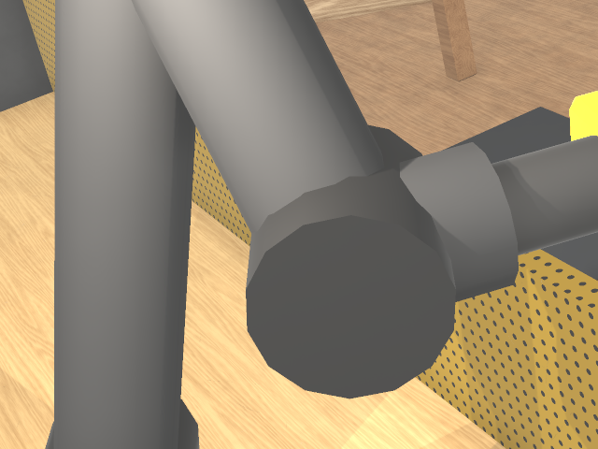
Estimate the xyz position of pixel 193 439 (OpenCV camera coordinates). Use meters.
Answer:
(-0.064, 0.130, 0.821)

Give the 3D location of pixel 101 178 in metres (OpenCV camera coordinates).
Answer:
(-0.097, -0.023, 0.667)

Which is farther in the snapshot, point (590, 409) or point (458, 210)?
point (590, 409)

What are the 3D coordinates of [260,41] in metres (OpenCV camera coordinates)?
(-0.017, -0.080, 0.594)

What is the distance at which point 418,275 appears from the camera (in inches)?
22.80

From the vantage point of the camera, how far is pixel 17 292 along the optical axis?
4.331 ft

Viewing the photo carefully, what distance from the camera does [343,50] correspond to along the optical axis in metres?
3.639

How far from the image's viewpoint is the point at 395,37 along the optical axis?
3636 millimetres

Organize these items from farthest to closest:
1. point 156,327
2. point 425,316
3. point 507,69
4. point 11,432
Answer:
point 507,69
point 11,432
point 156,327
point 425,316

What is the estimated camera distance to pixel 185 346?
115.7 centimetres

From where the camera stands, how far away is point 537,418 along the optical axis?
0.873 metres

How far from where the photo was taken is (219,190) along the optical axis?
51.56 inches

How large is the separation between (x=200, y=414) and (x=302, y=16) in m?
0.518

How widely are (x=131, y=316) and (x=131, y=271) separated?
27 millimetres

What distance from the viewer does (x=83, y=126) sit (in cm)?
65.7

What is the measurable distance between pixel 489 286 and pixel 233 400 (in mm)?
476

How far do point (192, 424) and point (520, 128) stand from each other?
158.4 centimetres

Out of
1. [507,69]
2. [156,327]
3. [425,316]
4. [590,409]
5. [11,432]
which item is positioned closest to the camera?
[425,316]

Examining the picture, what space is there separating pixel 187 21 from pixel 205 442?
50.0cm

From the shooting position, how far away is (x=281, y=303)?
0.587 meters

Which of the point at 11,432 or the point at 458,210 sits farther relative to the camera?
the point at 11,432
